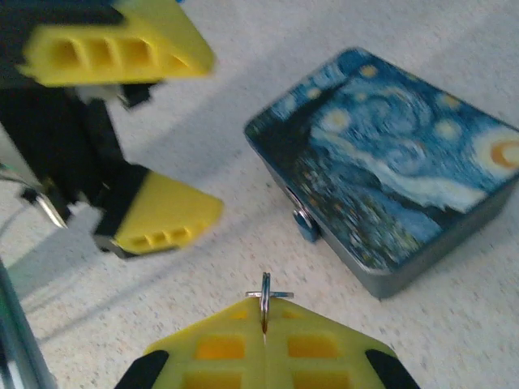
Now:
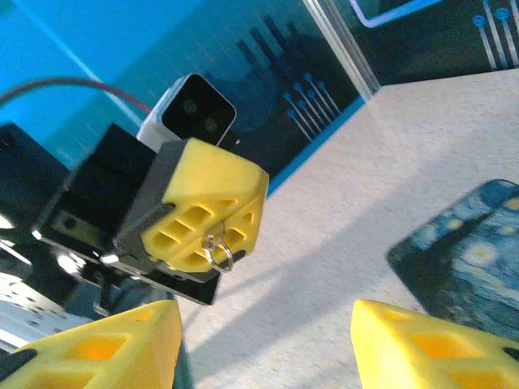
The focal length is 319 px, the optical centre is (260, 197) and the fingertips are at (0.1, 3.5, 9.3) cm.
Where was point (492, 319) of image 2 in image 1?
[344, 180]
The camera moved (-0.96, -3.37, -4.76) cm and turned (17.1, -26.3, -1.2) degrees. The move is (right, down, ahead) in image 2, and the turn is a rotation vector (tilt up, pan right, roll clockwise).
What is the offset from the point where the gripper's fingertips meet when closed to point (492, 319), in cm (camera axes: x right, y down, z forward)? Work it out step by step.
In image 1: (344, 180)
Lens distortion: too large to triangulate
Depth by eye ≈ 21.2 cm
Right of the camera ≈ 15.7 cm
Down from the camera ≈ 8.2 cm
From the fingertips = (right, down, depth) - fingertips = (15.7, 8.2, 21.2) - (0.1, 3.5, 9.3) = (15.6, 4.7, 11.9) cm
Would the fingertips close on that exact spot? no
